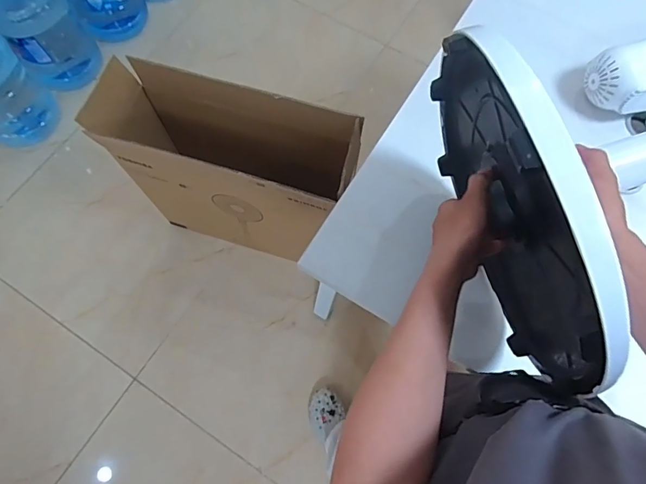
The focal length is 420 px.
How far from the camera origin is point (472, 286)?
0.681 metres

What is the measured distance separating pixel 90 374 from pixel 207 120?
925 millimetres

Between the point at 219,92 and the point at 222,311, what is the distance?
2.292 ft

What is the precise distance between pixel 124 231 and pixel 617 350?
1.564 m

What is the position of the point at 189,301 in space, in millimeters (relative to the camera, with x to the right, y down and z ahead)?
(-441, 197, 1399)

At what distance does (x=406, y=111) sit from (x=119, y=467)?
1237 millimetres

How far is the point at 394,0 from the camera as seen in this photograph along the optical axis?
173.5 centimetres

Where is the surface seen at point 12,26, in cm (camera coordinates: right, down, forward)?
(-97.9, -67.9, 133.4)

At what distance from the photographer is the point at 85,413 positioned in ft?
4.407

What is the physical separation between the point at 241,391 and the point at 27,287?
2.634 feet

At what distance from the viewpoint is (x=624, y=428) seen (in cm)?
34.8

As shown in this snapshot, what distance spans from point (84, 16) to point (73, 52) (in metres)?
0.136

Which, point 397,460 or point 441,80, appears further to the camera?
point 441,80

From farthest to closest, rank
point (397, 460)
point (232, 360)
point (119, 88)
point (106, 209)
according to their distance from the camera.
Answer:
point (106, 209) → point (232, 360) → point (119, 88) → point (397, 460)

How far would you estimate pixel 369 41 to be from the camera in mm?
1728

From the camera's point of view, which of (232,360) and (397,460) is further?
(232,360)

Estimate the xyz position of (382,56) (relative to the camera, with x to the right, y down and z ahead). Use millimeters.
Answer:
(246, -768, 1746)

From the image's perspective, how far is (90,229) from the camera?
1565 millimetres

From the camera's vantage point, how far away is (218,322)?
1378 millimetres

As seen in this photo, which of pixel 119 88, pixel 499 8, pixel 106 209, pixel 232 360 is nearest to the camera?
pixel 499 8

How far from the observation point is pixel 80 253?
1523 millimetres

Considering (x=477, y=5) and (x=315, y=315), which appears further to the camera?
(x=315, y=315)

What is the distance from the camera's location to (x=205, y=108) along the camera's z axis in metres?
1.052
